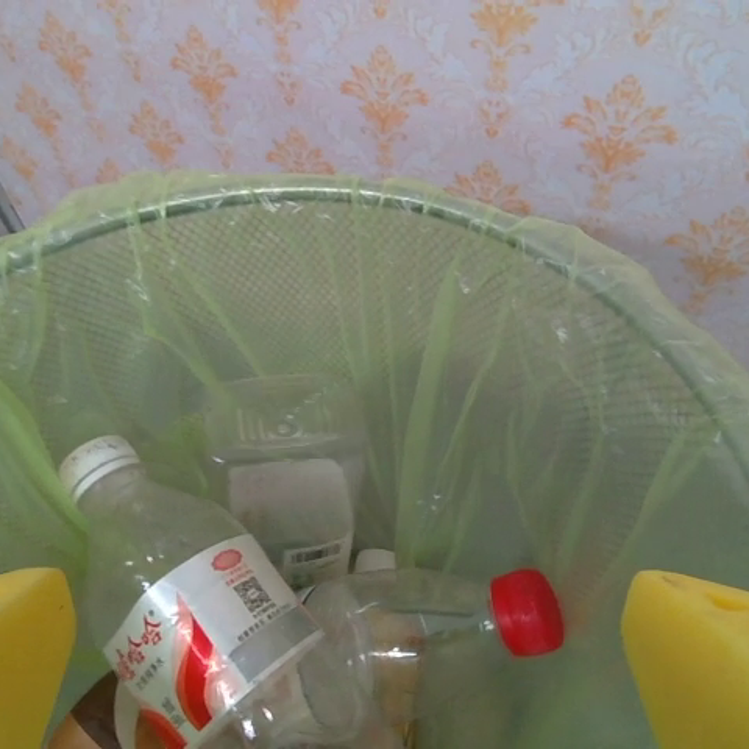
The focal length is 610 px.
> How much space is there between your fingertips and the bin at (560, 428)?
I estimate 12.8 cm.
> how do i move the hand so it points straight at the white label at (178, 643), left/right and up/down
That's 5.7 cm left and 10.1 cm down.
> If the gripper moves 20 cm in the direction it points, is it still short of the white label at (178, 643), or not? Write 1 for yes and 0 for no.
0
